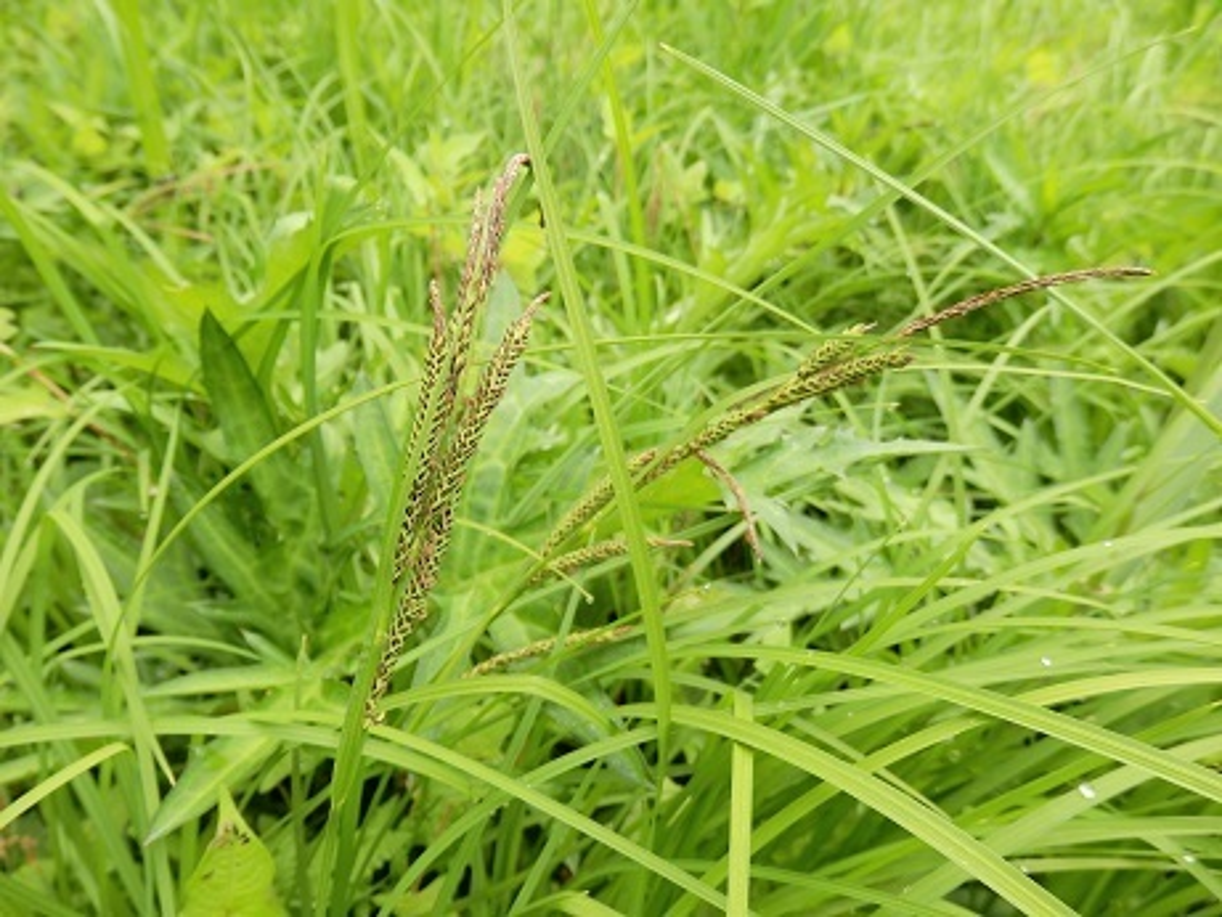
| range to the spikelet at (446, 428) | 32.0cm |
